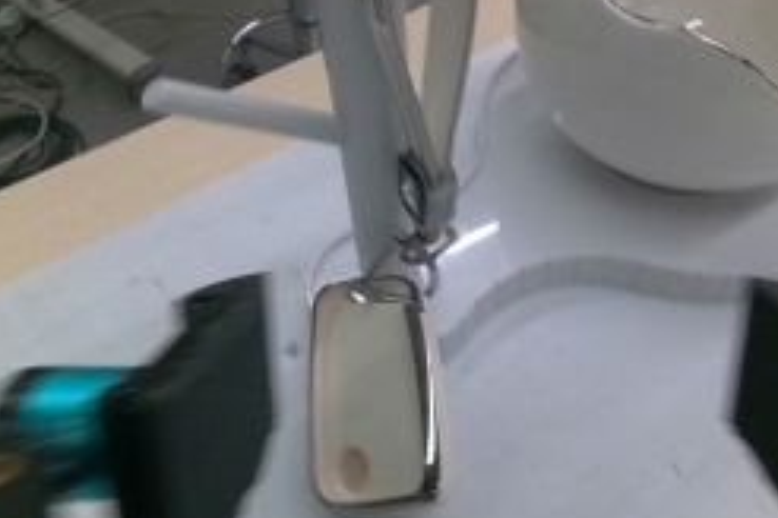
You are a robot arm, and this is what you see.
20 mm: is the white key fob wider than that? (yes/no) yes
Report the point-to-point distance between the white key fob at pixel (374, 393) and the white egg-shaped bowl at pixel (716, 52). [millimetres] roughly 136 mm
